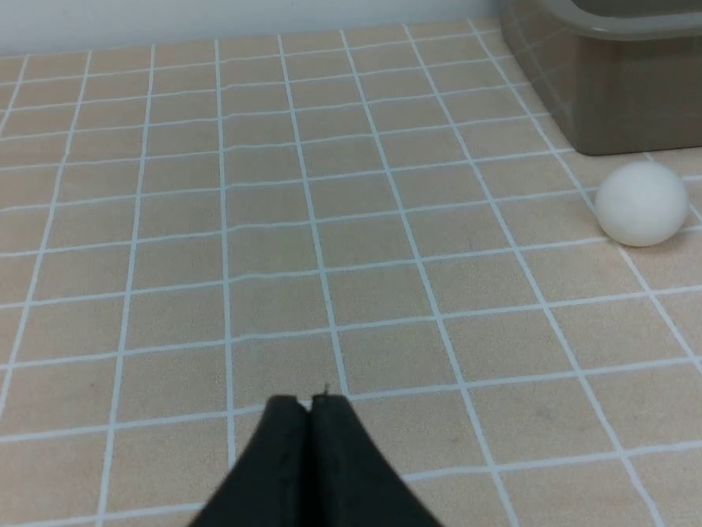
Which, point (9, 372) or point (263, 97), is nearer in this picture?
point (9, 372)

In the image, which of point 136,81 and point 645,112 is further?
point 136,81

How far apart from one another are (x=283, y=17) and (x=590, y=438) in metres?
0.400

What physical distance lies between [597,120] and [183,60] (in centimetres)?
29.5

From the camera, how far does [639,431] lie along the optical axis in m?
0.281

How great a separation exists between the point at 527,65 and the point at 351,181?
15.4 centimetres

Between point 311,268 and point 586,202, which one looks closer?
point 311,268

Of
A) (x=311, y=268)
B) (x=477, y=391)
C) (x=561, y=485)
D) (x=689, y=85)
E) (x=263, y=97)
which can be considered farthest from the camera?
(x=263, y=97)

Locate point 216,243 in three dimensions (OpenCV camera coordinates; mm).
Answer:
(-70, -10, 365)

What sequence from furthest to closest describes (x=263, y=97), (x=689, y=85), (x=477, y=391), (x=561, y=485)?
(x=263, y=97) → (x=689, y=85) → (x=477, y=391) → (x=561, y=485)

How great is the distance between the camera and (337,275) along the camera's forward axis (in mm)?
347

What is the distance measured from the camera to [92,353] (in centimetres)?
31.0

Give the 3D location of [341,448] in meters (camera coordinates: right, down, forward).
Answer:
(-0.001, 0.025, 0.095)

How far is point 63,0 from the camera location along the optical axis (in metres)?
0.524

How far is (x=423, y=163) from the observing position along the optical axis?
0.417 metres

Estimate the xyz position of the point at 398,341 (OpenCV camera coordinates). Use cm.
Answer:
(2.1, 3.4, 31.5)

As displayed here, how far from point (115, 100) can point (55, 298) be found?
7.66 inches

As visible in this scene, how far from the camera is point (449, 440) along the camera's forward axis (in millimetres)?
277

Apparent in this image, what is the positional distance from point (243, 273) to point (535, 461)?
15.9cm

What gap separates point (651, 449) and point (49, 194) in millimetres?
328

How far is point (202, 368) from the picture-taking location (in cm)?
30.3

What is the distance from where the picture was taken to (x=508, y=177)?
0.406 metres

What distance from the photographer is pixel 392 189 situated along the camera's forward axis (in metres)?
0.399
